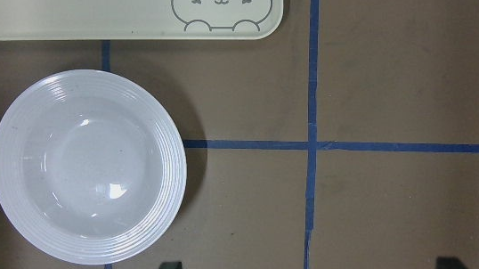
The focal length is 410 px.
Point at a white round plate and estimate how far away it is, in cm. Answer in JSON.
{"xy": [89, 168], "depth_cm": 49.3}
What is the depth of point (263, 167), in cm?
49.6
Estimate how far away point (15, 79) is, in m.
0.494
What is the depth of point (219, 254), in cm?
50.7
